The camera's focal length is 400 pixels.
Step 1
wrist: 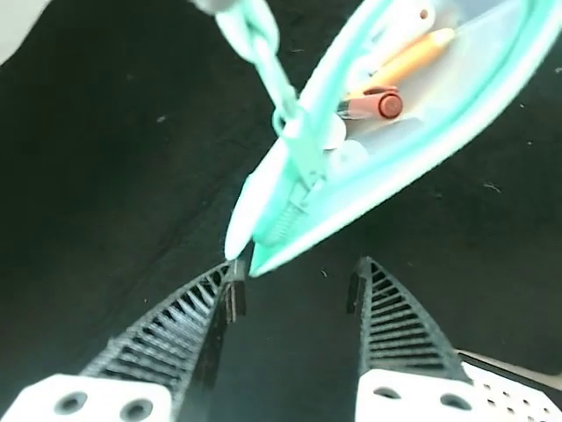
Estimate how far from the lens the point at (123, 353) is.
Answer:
About 3.5 in.
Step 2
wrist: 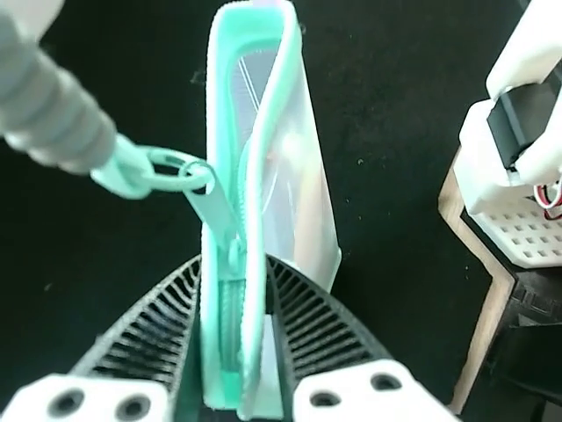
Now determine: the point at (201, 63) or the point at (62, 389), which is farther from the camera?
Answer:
The point at (201, 63).
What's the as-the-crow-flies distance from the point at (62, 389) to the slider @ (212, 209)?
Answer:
About 2.4 in.
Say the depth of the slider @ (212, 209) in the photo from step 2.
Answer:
About 4.8 in.
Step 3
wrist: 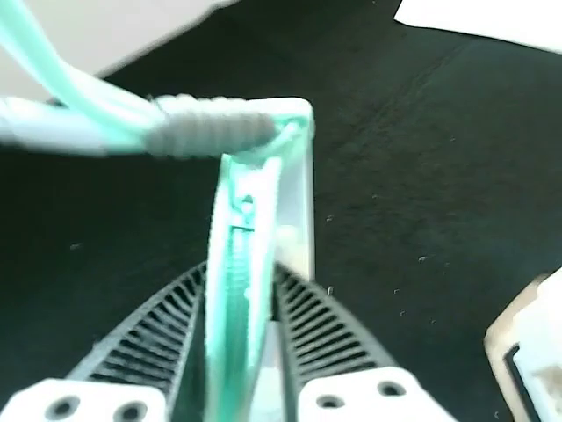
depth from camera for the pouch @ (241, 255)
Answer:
About 5.1 in.
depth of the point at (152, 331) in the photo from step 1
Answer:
About 3.8 in.
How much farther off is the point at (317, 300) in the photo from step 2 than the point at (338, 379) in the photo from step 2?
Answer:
About 1.2 in.
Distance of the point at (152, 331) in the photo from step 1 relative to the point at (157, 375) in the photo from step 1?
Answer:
About 0.6 in.
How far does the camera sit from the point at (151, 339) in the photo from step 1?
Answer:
About 3.7 in.
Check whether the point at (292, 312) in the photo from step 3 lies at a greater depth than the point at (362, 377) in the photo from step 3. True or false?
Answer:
True.
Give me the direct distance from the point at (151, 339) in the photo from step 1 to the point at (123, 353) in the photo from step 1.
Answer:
About 0.3 in.
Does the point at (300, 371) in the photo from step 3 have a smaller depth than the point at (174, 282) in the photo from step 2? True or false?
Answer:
True.
